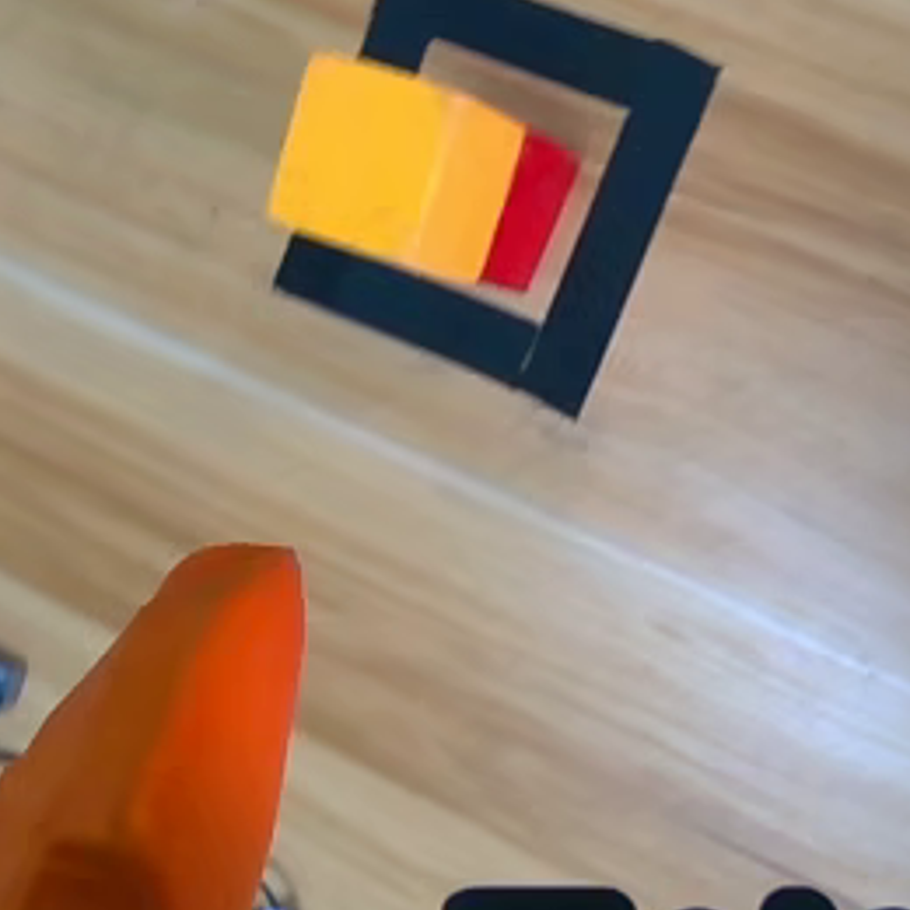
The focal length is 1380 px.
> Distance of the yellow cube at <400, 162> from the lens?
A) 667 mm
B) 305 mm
B
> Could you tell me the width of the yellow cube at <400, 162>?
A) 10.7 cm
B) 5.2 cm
B
